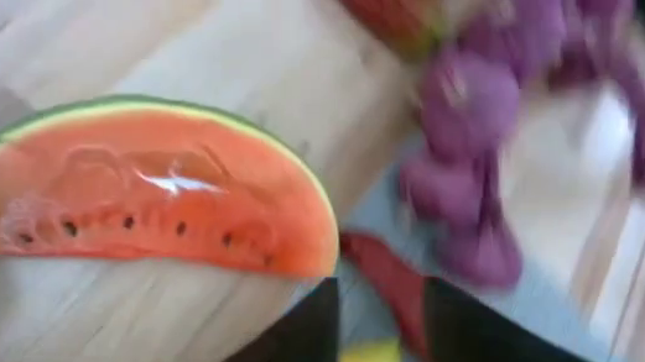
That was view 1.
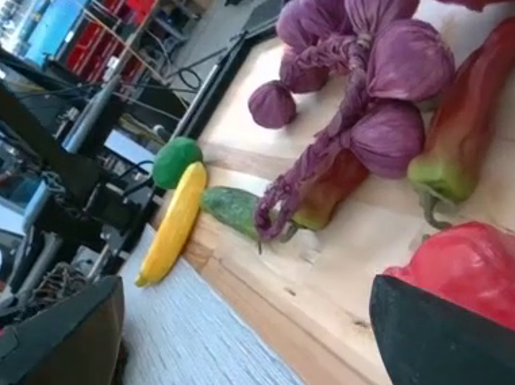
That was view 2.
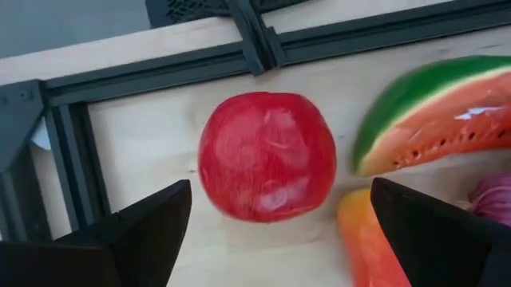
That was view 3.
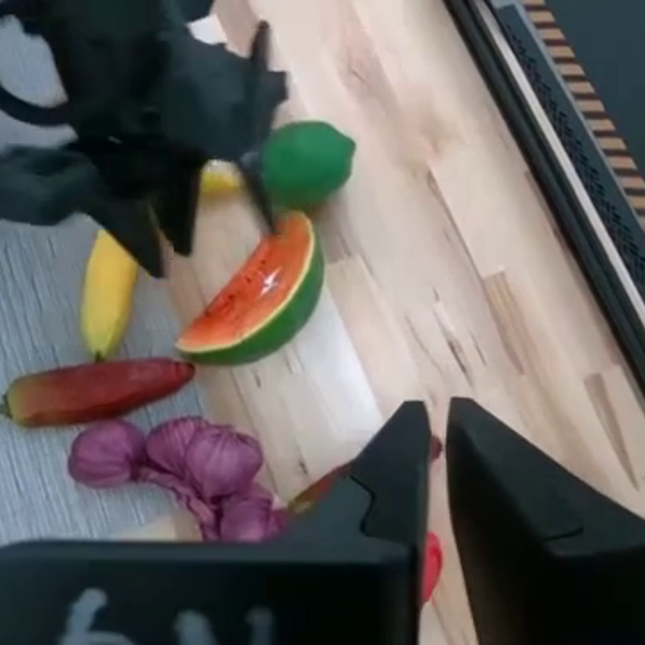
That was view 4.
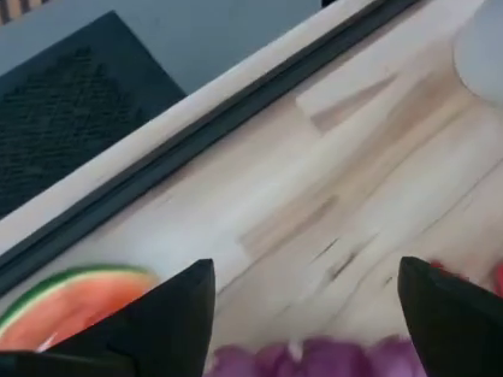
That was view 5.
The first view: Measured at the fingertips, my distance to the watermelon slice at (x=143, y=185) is 4.0 inches.
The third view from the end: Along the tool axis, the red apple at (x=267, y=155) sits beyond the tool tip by 0.9 inches.
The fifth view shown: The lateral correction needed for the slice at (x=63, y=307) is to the left.
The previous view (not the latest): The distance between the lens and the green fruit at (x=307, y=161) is 17.9 inches.
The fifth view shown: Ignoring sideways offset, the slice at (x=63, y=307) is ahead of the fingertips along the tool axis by 4.6 inches.
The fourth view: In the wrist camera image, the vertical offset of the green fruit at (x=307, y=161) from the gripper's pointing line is 0.6 inches up.
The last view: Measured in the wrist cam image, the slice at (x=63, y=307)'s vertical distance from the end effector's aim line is 3.5 inches down.
